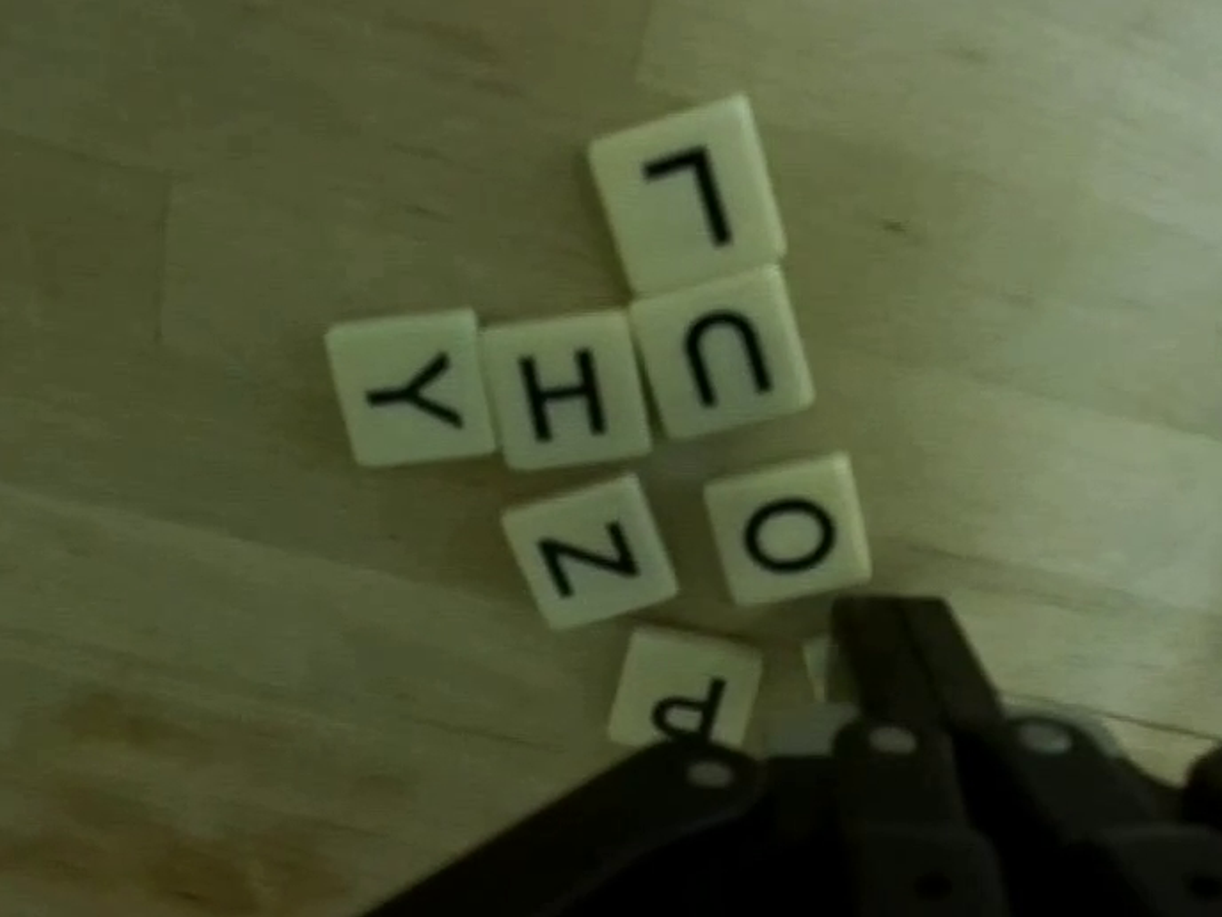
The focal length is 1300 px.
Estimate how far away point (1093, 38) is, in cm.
14.1
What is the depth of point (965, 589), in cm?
17.3
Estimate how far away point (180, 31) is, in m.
0.147
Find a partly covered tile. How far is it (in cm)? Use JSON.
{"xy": [688, 683], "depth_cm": 17.9}
